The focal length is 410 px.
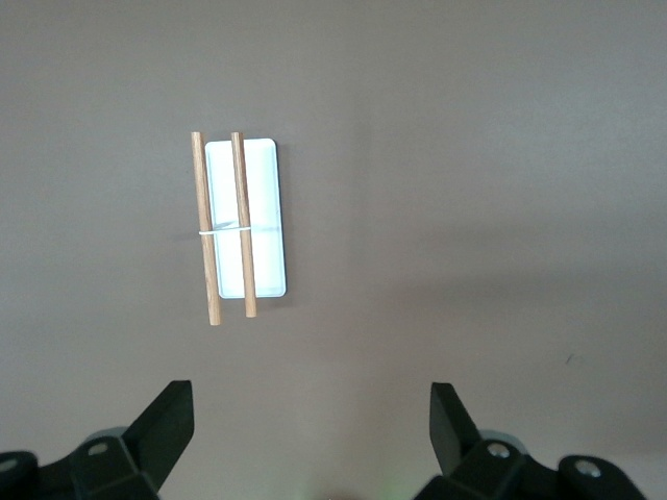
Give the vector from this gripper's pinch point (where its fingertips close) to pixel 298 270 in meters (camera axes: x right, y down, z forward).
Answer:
(-0.049, -0.038, 0.469)

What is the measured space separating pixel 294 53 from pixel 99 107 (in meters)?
0.306

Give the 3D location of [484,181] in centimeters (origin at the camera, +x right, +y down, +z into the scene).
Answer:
(22.1, -10.9, 60.3)

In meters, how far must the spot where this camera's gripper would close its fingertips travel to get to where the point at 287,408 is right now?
0.546

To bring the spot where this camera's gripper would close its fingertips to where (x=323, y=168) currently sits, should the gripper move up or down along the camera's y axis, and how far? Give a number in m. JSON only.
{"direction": "up", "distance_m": 0.192}

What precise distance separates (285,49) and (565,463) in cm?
61.2

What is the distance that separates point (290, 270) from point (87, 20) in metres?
0.473

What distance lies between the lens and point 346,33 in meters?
0.578

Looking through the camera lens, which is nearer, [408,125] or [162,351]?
[408,125]

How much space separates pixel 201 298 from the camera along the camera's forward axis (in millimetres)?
645

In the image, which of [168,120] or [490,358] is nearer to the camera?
[168,120]

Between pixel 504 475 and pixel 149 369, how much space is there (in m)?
0.681

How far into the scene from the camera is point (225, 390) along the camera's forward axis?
0.668 m

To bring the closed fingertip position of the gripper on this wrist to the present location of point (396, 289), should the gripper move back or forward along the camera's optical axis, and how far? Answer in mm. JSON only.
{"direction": "forward", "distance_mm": 468}

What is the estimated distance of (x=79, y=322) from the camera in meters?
0.658

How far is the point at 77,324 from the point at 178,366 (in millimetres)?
179

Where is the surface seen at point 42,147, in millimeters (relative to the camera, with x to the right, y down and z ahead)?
(-454, -165, 617)

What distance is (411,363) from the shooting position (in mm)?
650

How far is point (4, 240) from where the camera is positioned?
641mm

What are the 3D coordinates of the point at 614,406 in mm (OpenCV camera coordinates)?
(451, 247, 649)

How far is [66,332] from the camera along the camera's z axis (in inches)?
26.06

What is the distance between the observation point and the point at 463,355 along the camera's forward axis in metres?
0.645

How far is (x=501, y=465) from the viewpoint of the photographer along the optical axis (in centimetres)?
10.0

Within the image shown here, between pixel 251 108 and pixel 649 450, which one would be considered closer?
pixel 251 108

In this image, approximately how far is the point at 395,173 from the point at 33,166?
1.835 ft
